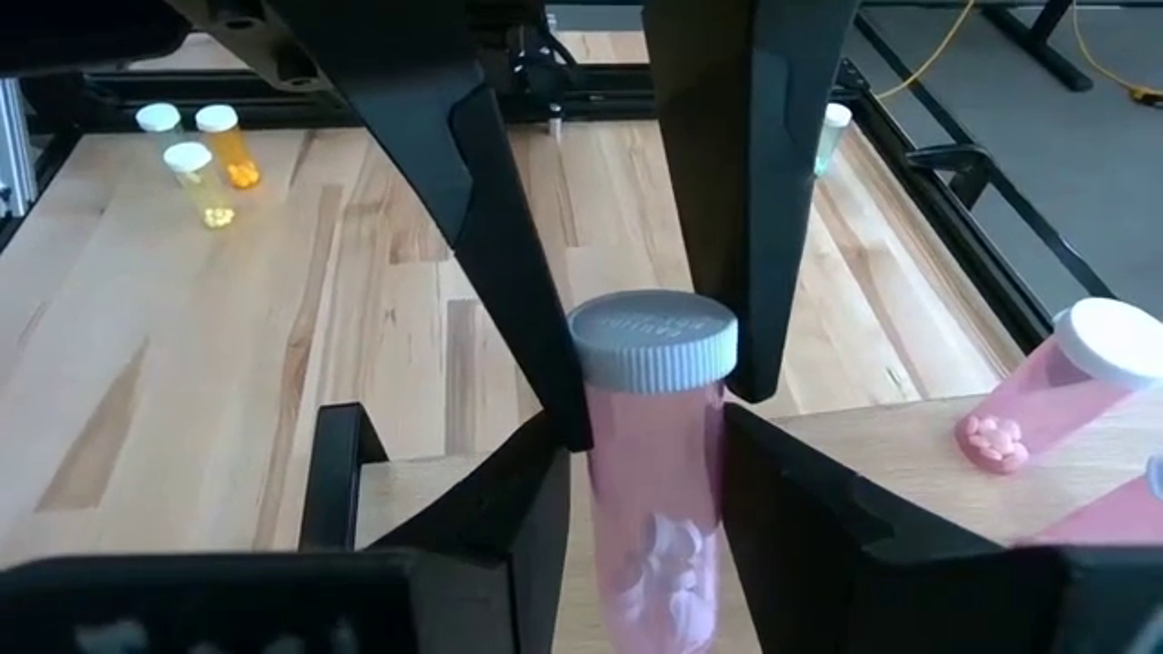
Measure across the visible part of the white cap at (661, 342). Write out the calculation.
Physical size: about 2.4 cm
Endpoints: (575, 342), (736, 342)
Size in the image = 736 - 575 = 161 px
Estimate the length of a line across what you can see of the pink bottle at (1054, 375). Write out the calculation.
Physical size: about 2.5 cm
Endpoints: (1038, 349), (1085, 424)
Size in the image = sqrt((1085 - 1038)^2 + (424 - 349)^2) = 89 px
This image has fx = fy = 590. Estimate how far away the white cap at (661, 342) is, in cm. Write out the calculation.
Depth = focal length * physical size / size in the image = 590 * 2.4 / 161 = 8.8 cm
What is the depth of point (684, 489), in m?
0.096
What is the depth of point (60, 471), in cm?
32.3
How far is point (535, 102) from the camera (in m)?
0.541
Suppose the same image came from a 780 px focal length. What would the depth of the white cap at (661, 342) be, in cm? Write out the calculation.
Depth = focal length * physical size / size in the image = 780 * 2.4 / 161 = 11.6 cm
